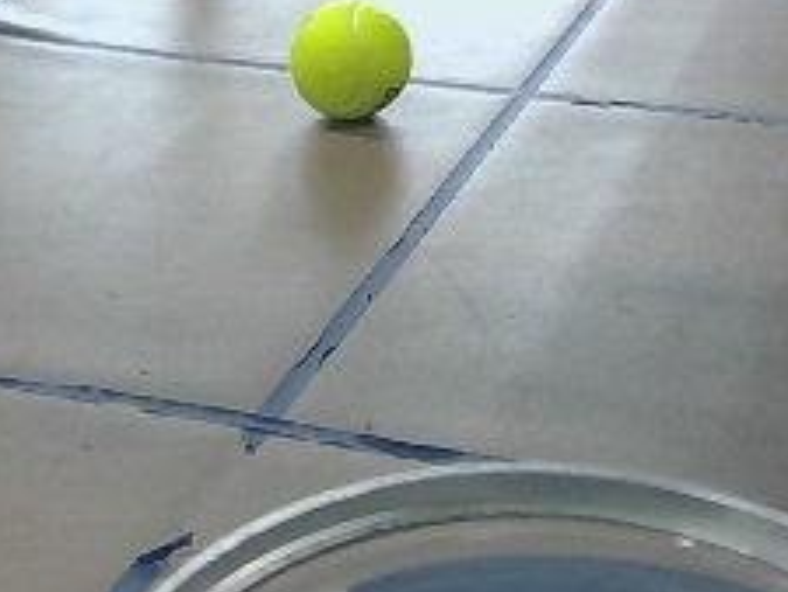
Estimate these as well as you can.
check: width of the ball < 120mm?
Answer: yes
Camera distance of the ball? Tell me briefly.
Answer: Looks like 881mm.
